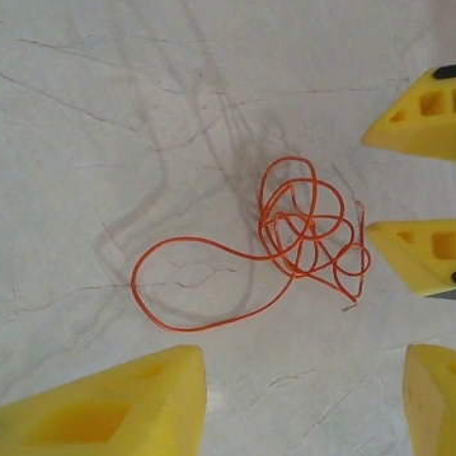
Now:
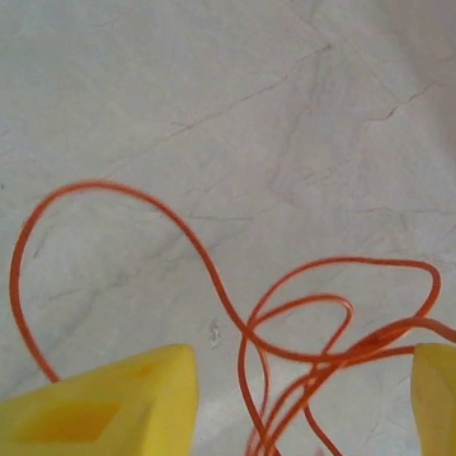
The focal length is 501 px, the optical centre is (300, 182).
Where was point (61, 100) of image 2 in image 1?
[248, 36]
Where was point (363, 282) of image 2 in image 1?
hidden
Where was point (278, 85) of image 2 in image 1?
[372, 90]
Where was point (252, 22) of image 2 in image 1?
[368, 39]
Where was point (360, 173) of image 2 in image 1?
[404, 177]
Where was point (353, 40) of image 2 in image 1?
hidden
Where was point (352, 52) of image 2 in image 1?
hidden
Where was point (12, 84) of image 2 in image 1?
[225, 11]
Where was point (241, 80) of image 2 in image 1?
[352, 76]
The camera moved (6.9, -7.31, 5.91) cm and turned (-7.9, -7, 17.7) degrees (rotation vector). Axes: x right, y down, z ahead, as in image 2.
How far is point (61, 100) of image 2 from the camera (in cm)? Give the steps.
Match in image 1: (248, 36)
Lens distortion: small
Without the rotation = (248, 36) rotated by (7.9, 7, -17.7) degrees = (253, -25)
Shift in x = 253 - 61 = 192 px
Pixels from centre = 253 - 300 = -47 px
Depth = (focal length * move right - pixels from centre * move ahead) / shift = (501 * 6.9 - (-47) * 5.91) / 192 = (3456.9 - (-277.77)) / 192 = 3734.67 / 192 = 19.5 cm
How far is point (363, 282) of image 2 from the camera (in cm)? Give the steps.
Match in image 1: hidden, so can't triangulate
Depth by eye ≈ 26.4 cm
